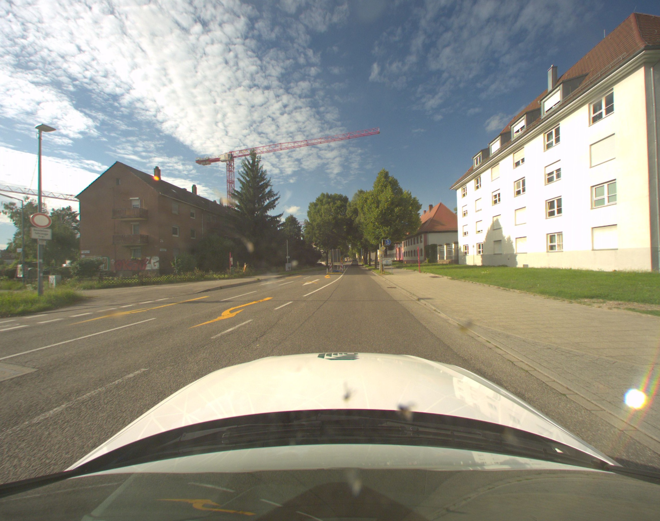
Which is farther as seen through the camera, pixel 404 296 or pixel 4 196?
pixel 4 196

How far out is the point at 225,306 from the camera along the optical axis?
8427 mm

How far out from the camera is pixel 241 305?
8677mm

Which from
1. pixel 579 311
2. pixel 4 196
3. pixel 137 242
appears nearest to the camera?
pixel 579 311

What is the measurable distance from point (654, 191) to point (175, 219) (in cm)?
4023

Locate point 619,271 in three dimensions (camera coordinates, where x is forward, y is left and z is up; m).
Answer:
(13.61, -15.68, -0.68)

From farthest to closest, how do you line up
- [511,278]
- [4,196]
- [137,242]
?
[137,242] → [4,196] → [511,278]

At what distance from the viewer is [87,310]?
29.8 feet

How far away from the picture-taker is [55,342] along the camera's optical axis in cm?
503

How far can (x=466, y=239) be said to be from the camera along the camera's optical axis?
34.3 m

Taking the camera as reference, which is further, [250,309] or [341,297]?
[341,297]

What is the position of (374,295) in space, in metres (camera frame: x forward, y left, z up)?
(11.17, -1.79, -1.63)

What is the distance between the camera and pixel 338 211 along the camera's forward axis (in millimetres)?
49031

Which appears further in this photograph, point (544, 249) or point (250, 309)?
point (544, 249)

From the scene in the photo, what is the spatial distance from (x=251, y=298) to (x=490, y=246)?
2806 centimetres

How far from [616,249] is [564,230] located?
389 centimetres

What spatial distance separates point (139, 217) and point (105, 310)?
22659 mm

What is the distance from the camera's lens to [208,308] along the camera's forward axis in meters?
8.37

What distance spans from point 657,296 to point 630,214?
438 inches

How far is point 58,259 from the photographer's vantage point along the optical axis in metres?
39.0

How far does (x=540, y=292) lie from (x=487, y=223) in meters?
23.1

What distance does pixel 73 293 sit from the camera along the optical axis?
35.6ft

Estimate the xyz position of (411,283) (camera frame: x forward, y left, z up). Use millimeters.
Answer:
(15753, -4910, -1504)
